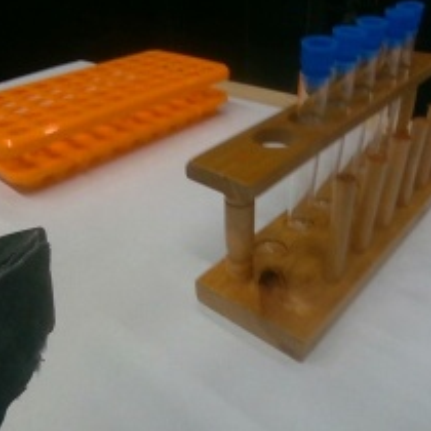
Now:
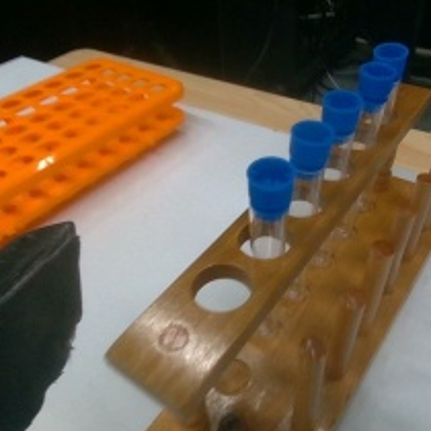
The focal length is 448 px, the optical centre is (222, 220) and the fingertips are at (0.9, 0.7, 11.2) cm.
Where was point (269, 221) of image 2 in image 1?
[315, 87]
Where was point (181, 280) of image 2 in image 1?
[243, 134]
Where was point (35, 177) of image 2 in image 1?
[105, 116]
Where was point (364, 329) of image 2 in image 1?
[382, 222]
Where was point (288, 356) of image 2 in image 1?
[318, 238]
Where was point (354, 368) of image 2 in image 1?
[374, 248]
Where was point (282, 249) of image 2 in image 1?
[319, 121]
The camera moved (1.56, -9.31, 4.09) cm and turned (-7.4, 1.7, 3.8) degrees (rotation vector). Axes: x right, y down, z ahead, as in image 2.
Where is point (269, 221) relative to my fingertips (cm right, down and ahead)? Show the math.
Same point in image 1: (315, 87)
Lens distortion: small
Without the rotation = (315, 87) rotated by (7.4, -1.7, -3.8) degrees = (294, 16)
Disparity in y = 16 - 221 = -205 px
Pixels from centre = 16 - 220 = -204 px
Depth = (focal length * move down - pixels from centre * move ahead) / disparity = (448 * (-9.31) - (-204) * 4.09) / (-205) = (-4170.88 - (-834.36)) / (-205) = -3336.52 / (-205) = 16.3 cm
Right of the camera = (x - centre x) * depth / focal length = (269 - 222) * 16.3 / 448 = 1.7 cm
Down from the camera = (y - centre y) * depth / focal length = (221 - 220) * 16.3 / 448 = 0.0 cm
Offset = (right, down, depth) - fingertips = (1.7, 0.0, 16.3) - (0.9, 0.7, 11.2) = (0.8, -0.7, 5.1) cm
Would closing now pinch that exact spot? no
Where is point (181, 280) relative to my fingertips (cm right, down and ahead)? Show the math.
Same point in image 1: (243, 134)
Lens distortion: small
Without the rotation = (243, 134) rotated by (7.4, -1.7, -3.8) degrees = (222, 71)
Disparity in y = 71 - 280 = -209 px
Pixels from centre = 71 - 220 = -149 px
Depth = (focal length * move down - pixels from centre * move ahead) / disparity = (448 * (-9.31) - (-149) * 4.09) / (-209) = (-4170.88 - (-609.41)) / (-209) = -3561.47 / (-209) = 17.0 cm
Right of the camera = (x - centre x) * depth / focal length = (181 - 222) * 17.0 / 448 = -1.6 cm
Down from the camera = (y - centre y) * depth / focal length = (280 - 220) * 17.0 / 448 = 2.3 cm
Offset = (right, down, depth) - fingertips = (-1.6, 2.3, 17.0) - (0.9, 0.7, 11.2) = (-2.5, 1.6, 5.8) cm
Would closing now pinch that exact spot? no
